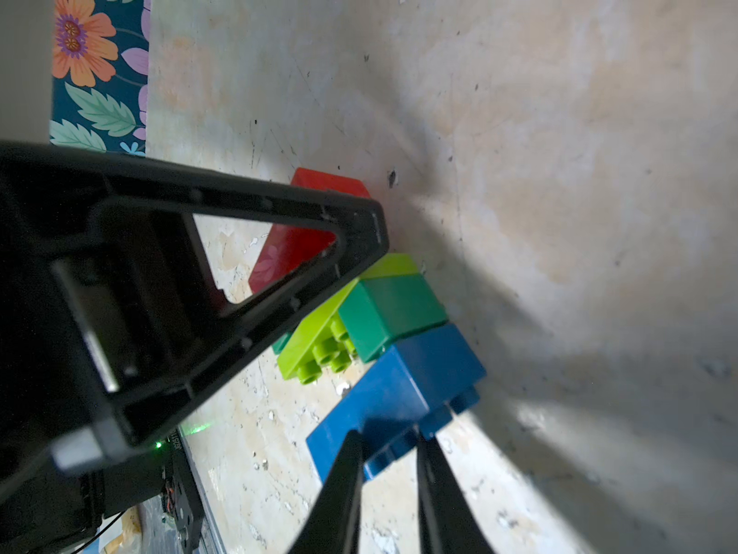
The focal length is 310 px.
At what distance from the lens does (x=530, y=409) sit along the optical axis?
83 mm

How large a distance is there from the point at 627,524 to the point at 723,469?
24 mm

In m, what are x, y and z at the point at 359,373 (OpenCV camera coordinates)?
(-0.004, 0.038, 0.133)

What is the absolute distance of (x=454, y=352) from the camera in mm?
90

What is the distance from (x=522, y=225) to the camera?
0.08 m

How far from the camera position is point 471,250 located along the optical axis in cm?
9.1

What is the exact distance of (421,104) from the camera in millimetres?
99

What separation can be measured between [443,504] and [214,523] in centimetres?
32.1

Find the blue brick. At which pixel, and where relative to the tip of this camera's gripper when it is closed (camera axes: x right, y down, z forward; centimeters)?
(399, 388), offset (0.3, -2.1, -1.5)

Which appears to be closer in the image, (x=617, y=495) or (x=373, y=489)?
(x=617, y=495)

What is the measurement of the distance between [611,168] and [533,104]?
24 mm

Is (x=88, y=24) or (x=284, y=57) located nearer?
(x=284, y=57)

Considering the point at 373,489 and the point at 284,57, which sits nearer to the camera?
the point at 373,489

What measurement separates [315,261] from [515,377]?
2.56 inches

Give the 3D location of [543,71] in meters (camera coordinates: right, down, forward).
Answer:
(0.043, -0.047, 0.074)

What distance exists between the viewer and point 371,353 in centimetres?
9.0

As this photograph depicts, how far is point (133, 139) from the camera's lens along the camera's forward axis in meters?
0.50

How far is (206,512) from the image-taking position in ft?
1.02
